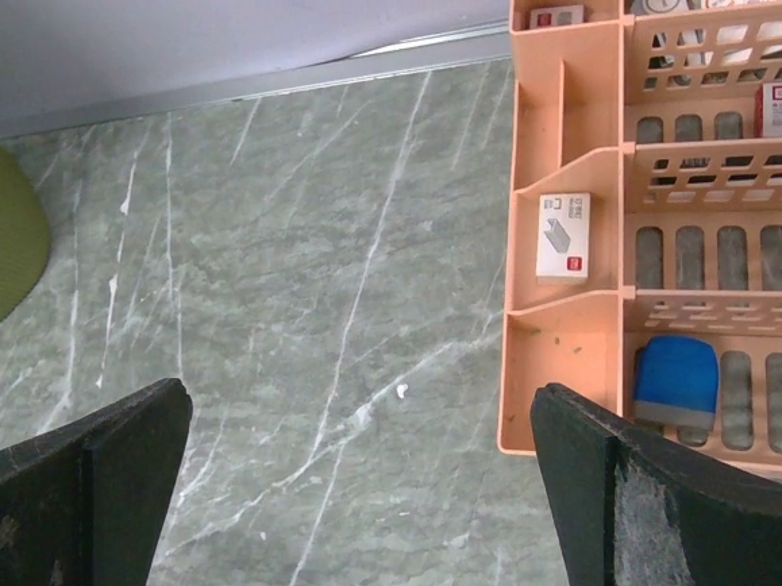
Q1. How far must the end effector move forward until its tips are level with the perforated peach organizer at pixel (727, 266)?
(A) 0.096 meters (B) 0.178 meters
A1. B

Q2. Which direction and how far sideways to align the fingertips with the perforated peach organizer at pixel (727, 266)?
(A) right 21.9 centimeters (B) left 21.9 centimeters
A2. A

